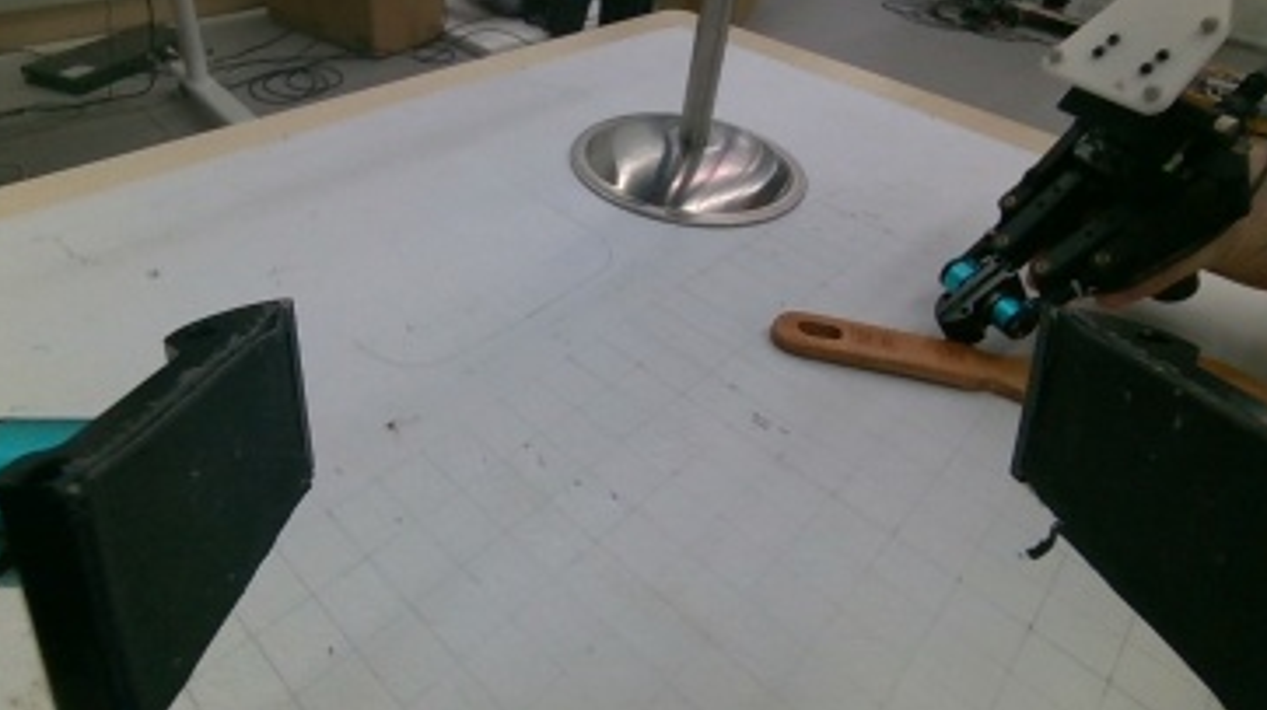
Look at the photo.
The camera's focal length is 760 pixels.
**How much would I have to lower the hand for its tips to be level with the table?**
149 mm

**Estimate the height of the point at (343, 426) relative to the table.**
0 mm

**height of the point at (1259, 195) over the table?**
87 mm

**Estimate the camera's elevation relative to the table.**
221 mm

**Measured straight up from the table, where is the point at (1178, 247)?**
69 mm

